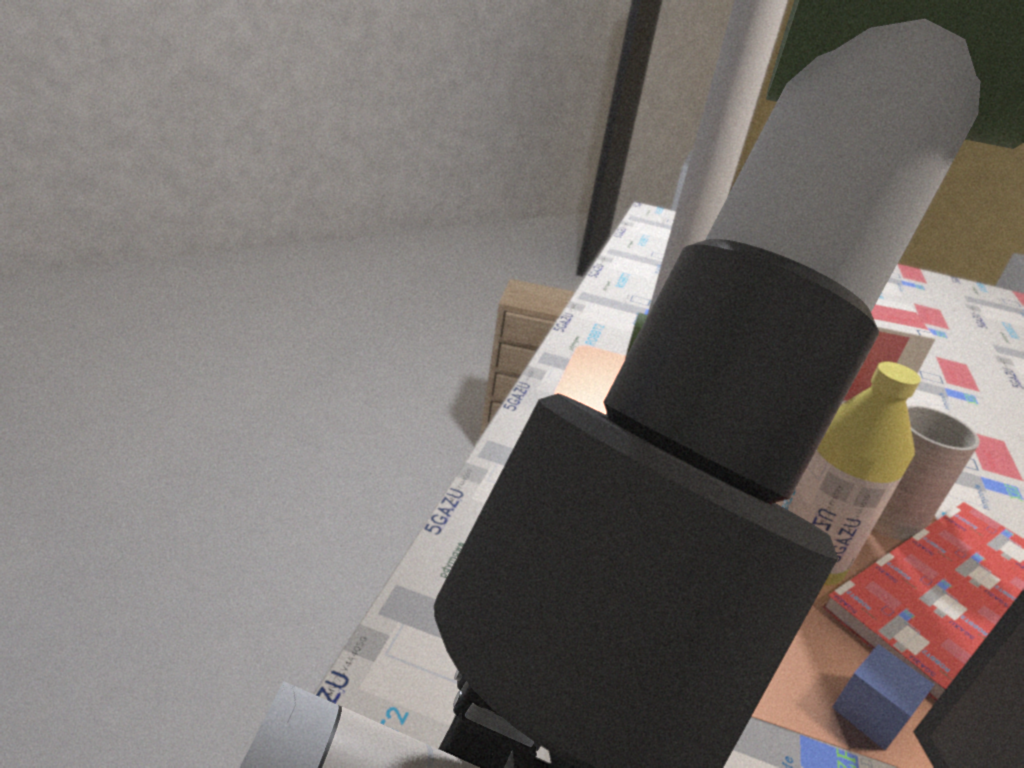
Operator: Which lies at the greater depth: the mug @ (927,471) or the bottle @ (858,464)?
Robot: the mug
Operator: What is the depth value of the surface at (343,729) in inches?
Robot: 6.4in
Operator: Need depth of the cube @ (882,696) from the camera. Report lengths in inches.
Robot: 18.1in
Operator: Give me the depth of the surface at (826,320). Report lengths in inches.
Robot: 5.5in
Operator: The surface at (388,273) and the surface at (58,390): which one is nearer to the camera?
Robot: the surface at (58,390)
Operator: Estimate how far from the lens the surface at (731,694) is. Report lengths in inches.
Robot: 5.3in
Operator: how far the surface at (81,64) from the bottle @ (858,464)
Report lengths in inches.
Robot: 107.4in
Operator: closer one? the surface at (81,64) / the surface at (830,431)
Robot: the surface at (830,431)
